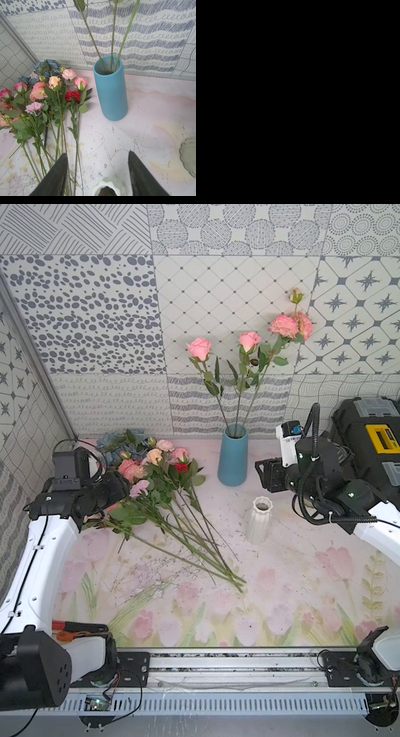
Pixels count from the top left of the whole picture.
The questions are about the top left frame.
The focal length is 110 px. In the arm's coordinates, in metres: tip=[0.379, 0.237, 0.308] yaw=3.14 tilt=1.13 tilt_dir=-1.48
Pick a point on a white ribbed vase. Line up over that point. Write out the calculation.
White ribbed vase: pixel (108, 184)
Where the gripper would land: (117, 178)
Offset right in the picture ~ -0.005 m
Offset up in the picture ~ -0.015 m
Picture right, in the arm's axes = (cos(yaw), sin(yaw)) = (cos(3.14), sin(3.14)) = (-1.000, 0.002)
Picture up, in the arm's axes = (-sin(yaw), cos(yaw)) = (-0.002, -1.000)
Move = offset right * picture right + offset up * picture up = -0.005 * (-1.000, 0.002) + (-0.015) * (-0.002, -1.000) = (0.005, 0.015) m
Goal = tip + move = (0.379, 0.237) + (0.005, 0.015) = (0.384, 0.252) m
Distance to move = sqrt(0.005**2 + 0.015**2) = 0.016 m
Lined up before moving (within 0.02 m)? 0.016 < 0.02, so yes
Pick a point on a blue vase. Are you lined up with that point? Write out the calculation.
Blue vase: pixel (110, 92)
Where the gripper would land: (117, 178)
Offset right in the picture ~ 0.011 m (measured in the arm's xy plane; from this camera angle, the point appears left of the landing spot)
Offset up in the picture ~ 0.160 m
Picture right, in the arm's axes = (cos(yaw), sin(yaw)) = (cos(3.14), sin(3.14)) = (-1.000, 0.002)
Picture up, in the arm's axes = (-sin(yaw), cos(yaw)) = (-0.002, -1.000)
Move = offset right * picture right + offset up * picture up = 0.011 * (-1.000, 0.002) + 0.160 * (-0.002, -1.000) = (-0.011, -0.160) m
Goal = tip + move = (0.379, 0.237) + (-0.011, -0.160) = (0.368, 0.077) m
Distance to move = sqrt((-0.011)**2 + (-0.160)**2) = 0.160 m
Lined up (within 0.02 m)? 0.160 >= 0.02, so no
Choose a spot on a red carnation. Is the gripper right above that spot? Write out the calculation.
Red carnation: pixel (72, 96)
Where the gripper would land: (117, 178)
Offset right in the picture ~ -0.147 m
Offset up in the picture ~ 0.255 m
Picture right, in the arm's axes = (cos(yaw), sin(yaw)) = (cos(3.14), sin(3.14)) = (-1.000, 0.002)
Picture up, in the arm's axes = (-sin(yaw), cos(yaw)) = (-0.002, -1.000)
Move = offset right * picture right + offset up * picture up = -0.147 * (-1.000, 0.002) + 0.255 * (-0.002, -1.000) = (0.146, -0.255) m
Goal = tip + move = (0.379, 0.237) + (0.146, -0.255) = (0.525, -0.018) m
Distance to move = sqrt(0.146**2 + (-0.255)**2) = 0.294 m
Lined up (within 0.02 m)? 0.294 >= 0.02, so no
